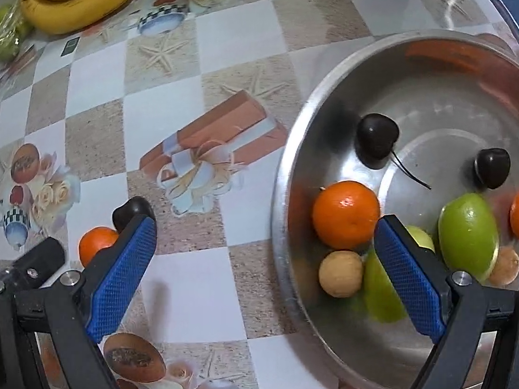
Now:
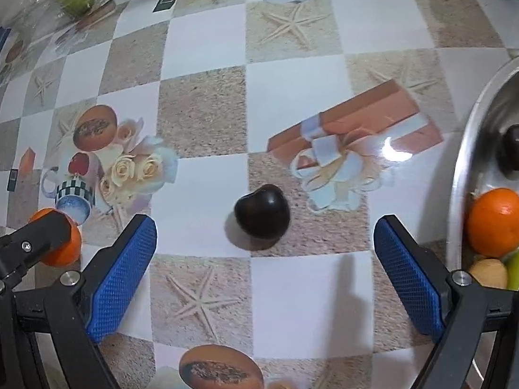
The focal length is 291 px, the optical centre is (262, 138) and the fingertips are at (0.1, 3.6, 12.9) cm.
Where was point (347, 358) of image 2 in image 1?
[226, 343]
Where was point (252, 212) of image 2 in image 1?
[124, 220]
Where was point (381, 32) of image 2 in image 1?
[235, 47]
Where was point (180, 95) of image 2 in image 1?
[79, 129]
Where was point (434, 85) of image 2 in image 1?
[284, 89]
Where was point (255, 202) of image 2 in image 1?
[125, 212]
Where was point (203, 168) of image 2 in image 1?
[97, 188]
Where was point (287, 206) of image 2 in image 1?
[154, 213]
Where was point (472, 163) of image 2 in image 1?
[304, 159]
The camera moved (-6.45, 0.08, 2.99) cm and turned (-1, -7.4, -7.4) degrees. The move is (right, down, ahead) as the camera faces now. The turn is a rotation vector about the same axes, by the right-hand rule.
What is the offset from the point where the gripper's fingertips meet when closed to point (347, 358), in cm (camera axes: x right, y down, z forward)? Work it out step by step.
Match in image 1: (226, 343)
Lens distortion: too large to triangulate
Estimated depth ≈ 11.8 cm
Right of the camera ≈ 4.5 cm
Down from the camera ≈ 11.8 cm
Offset = (right, down, depth) − fingertips = (4.5, 11.8, 11.8) − (0.1, 3.6, 12.9) = (4.4, 8.2, -1.1) cm
Between the fingers? no
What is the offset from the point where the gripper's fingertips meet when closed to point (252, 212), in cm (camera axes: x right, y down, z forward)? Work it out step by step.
Match in image 1: (124, 220)
Lens distortion: too large to triangulate
Estimated depth ≈ 13.7 cm
Right of the camera = (x − centre x) × depth / focal length = (252 − 262) × 13.7 / 291 = -0.5 cm
Down from the camera = (y − centre y) × depth / focal length = (212 − 138) × 13.7 / 291 = 3.5 cm
Offset = (right, down, depth) − fingertips = (-0.5, 3.5, 13.7) − (0.1, 3.6, 12.9) = (-0.6, -0.1, 0.8) cm
Between the fingers? maybe
